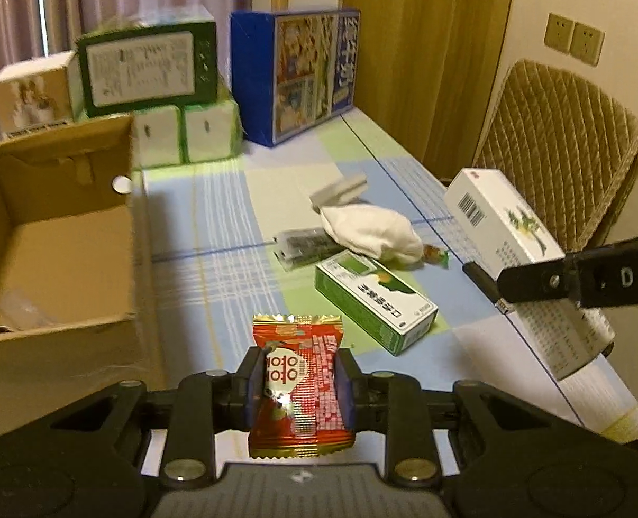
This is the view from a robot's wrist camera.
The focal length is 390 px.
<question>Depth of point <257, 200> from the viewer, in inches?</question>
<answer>Around 20.7 in.</answer>
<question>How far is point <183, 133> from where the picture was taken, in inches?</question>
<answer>Its depth is about 21.7 in.</answer>
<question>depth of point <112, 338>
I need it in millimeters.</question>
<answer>Depth: 194 mm.</answer>
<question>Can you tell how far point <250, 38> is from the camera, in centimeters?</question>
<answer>It's roughly 54.1 cm from the lens.</answer>
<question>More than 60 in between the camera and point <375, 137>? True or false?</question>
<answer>false</answer>
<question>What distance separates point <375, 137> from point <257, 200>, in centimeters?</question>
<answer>They're about 31.7 cm apart.</answer>
